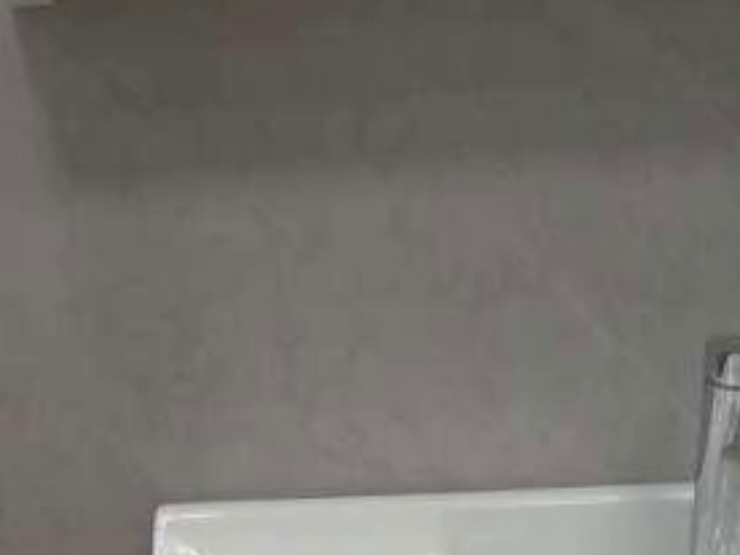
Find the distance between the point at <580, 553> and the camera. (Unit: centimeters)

75.9 centimeters.

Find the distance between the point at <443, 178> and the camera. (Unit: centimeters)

74.4 centimeters.

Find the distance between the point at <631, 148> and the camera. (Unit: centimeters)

74.9 centimeters.

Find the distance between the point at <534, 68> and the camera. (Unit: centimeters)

73.7 centimeters.

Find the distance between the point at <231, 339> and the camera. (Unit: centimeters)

75.1 centimeters.

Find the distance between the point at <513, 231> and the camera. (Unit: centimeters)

75.2 centimeters.

